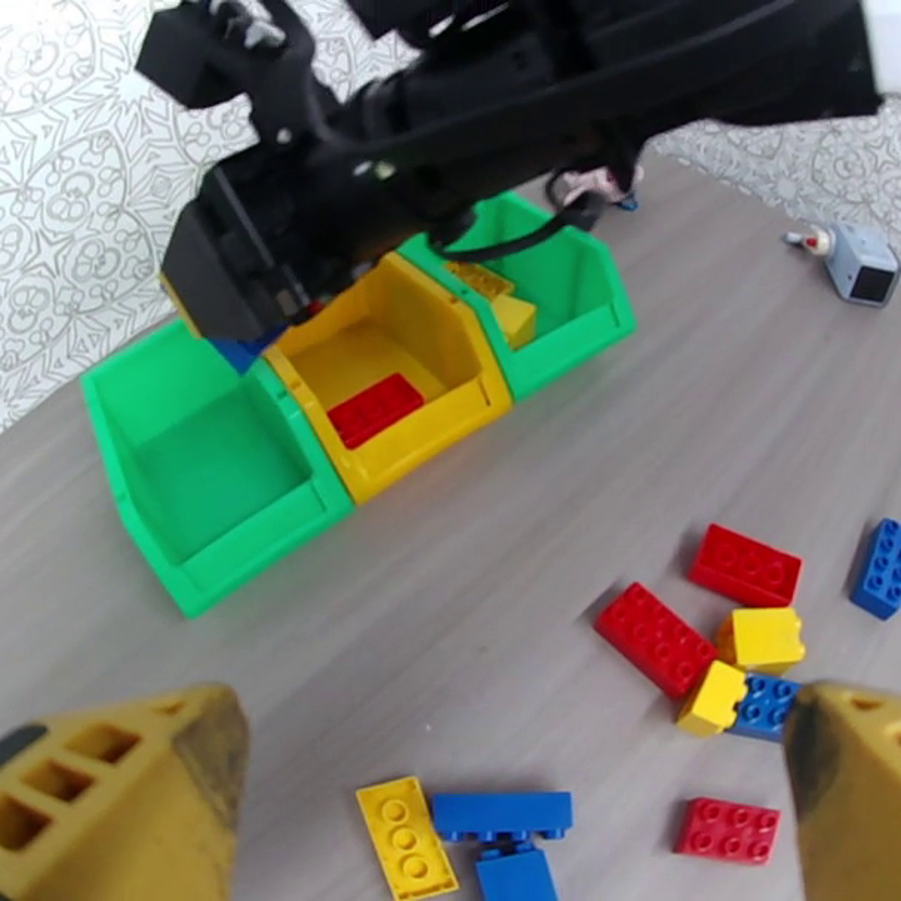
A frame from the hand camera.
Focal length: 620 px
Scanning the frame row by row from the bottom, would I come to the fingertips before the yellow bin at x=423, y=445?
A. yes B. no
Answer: A
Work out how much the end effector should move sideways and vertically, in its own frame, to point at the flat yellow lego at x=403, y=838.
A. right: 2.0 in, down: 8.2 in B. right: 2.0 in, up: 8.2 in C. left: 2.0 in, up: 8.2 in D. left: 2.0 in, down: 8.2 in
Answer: D
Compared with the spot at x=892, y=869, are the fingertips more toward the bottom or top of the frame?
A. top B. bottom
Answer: A
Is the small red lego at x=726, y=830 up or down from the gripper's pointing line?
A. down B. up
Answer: A
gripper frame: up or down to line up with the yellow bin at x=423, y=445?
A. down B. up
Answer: A
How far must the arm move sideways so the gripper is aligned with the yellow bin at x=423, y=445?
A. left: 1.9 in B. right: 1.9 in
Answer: A
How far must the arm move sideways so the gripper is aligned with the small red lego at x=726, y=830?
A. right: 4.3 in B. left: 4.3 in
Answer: A
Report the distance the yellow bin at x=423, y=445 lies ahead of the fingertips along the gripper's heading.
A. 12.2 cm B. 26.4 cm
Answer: B
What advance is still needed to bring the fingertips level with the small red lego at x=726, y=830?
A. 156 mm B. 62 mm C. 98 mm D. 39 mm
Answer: B
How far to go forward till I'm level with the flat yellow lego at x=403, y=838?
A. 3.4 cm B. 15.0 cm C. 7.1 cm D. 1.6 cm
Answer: C
